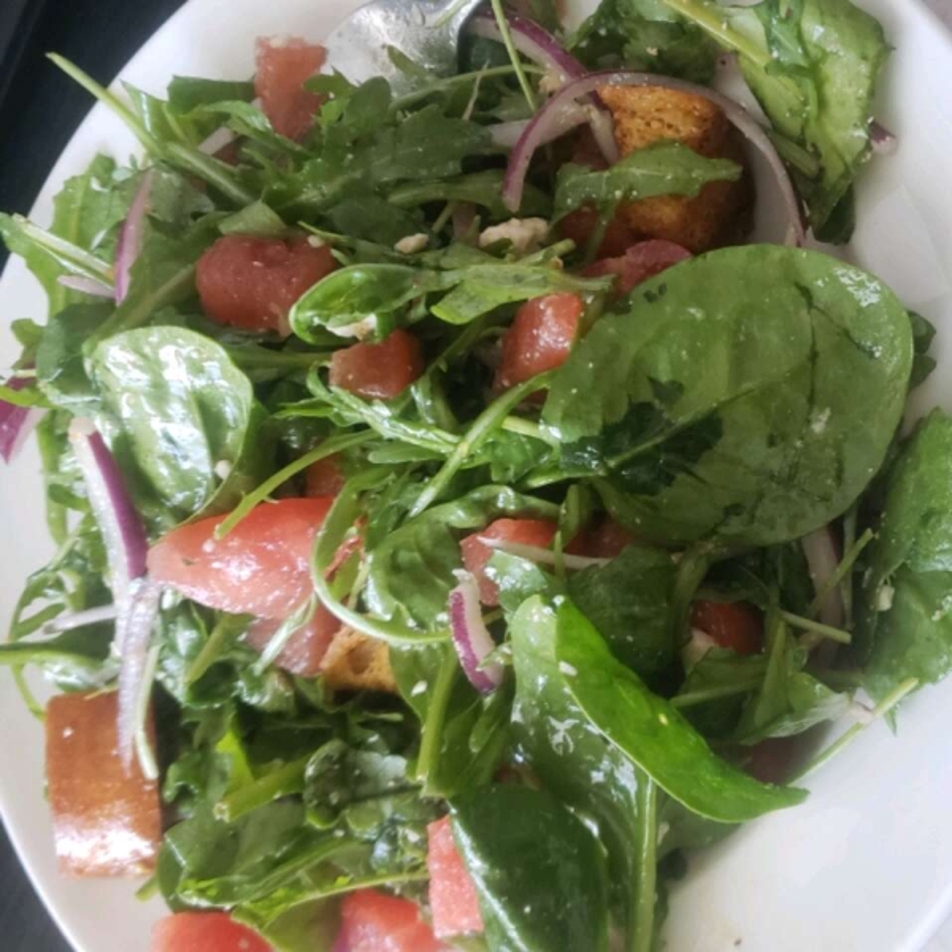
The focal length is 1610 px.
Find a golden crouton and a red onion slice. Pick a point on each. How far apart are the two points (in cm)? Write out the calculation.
Golden crouton: pixel (700, 137), depth ≈ 24.4 cm
Red onion slice: pixel (637, 80), depth ≈ 24.5 cm
Offset across the image ≈ 1.3 cm
Depth offset = 24.5 - 24.4 = 0.1 cm
Distance = √(offset across the image² + depth offset²) = √(1.3² + 0.1²) = 1.3 cm
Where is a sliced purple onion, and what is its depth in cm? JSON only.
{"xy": [121, 584], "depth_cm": 26.6}
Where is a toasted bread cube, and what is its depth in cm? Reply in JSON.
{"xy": [97, 792], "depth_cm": 27.0}
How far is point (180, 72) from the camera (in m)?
0.279
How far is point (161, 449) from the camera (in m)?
0.262
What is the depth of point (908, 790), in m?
0.211
